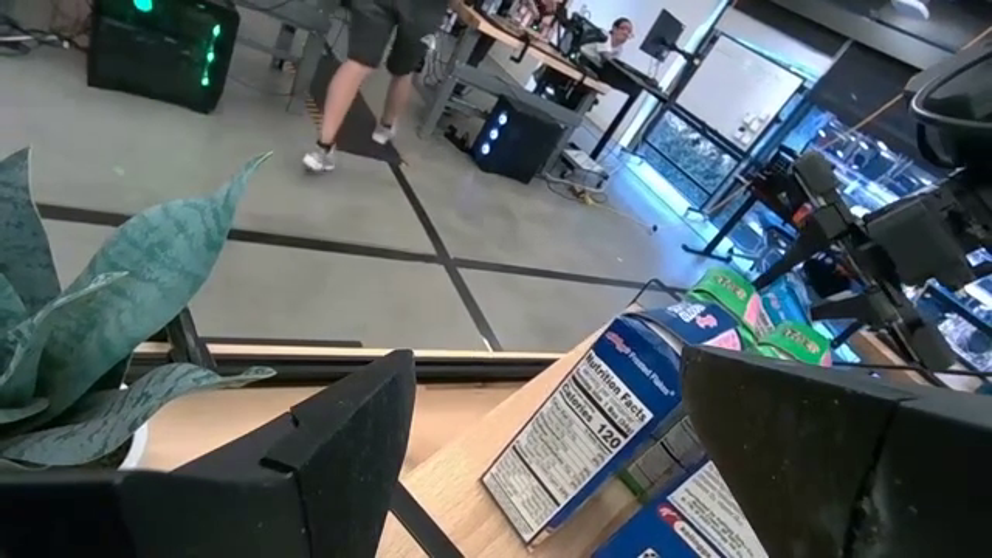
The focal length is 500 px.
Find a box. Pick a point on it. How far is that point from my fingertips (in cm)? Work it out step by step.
Where the fingertips would meet: at (547, 370), depth ≈ 11.0 cm
Box: at (591, 427), depth ≈ 21.4 cm
Forward = object depth - fingertip depth = 21.4 - 11.0 = 10.4 cm
Right of the fingertips ≈ 2.8 cm
Down from the fingertips ≈ 4.2 cm
Distance = sqrt(forward^2 + right^2 + down^2) = sqrt(10.4^2 + 2.8^2 + 4.2^2) = 11.6 cm
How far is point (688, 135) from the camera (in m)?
3.46
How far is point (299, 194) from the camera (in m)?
1.82
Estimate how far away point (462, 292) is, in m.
1.83
